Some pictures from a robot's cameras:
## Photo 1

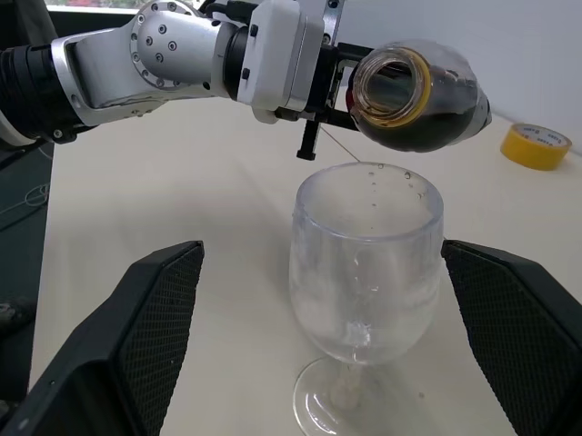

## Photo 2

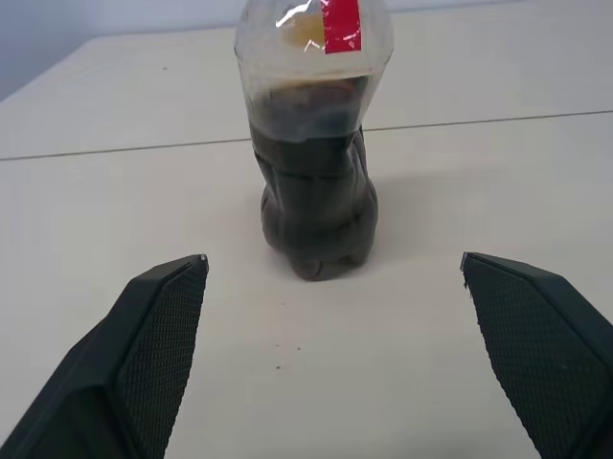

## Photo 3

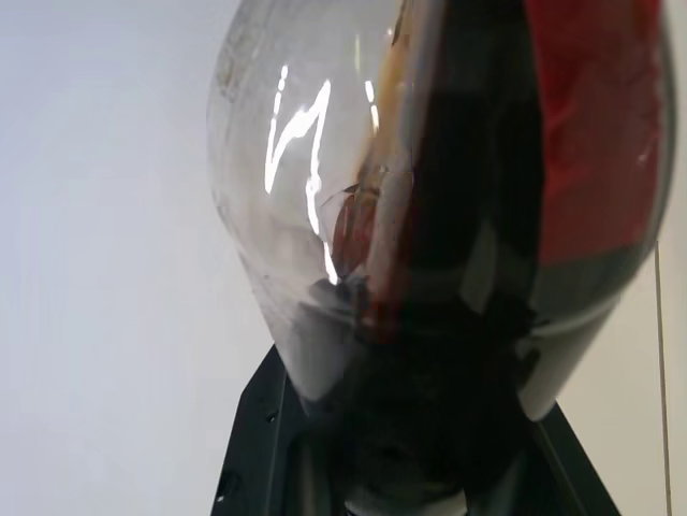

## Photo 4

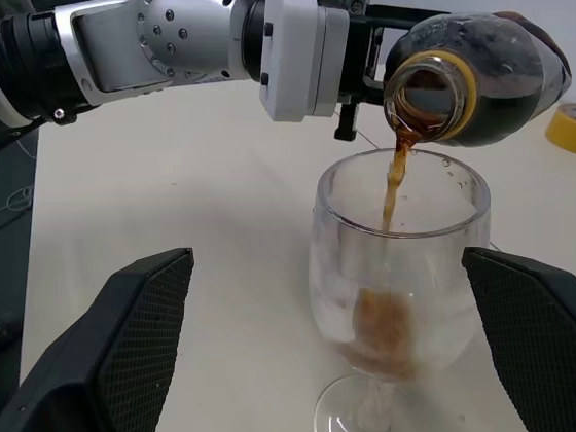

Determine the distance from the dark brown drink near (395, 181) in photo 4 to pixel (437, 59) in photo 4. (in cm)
5.3
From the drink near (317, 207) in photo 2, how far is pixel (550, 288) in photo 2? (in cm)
10.1
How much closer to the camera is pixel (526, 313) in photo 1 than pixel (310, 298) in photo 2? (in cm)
10.3
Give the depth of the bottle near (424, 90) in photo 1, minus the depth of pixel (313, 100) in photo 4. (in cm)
-4.8
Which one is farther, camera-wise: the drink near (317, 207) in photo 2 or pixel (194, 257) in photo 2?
drink near (317, 207) in photo 2
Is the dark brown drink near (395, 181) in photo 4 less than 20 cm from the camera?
yes
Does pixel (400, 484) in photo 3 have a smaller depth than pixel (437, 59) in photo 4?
yes
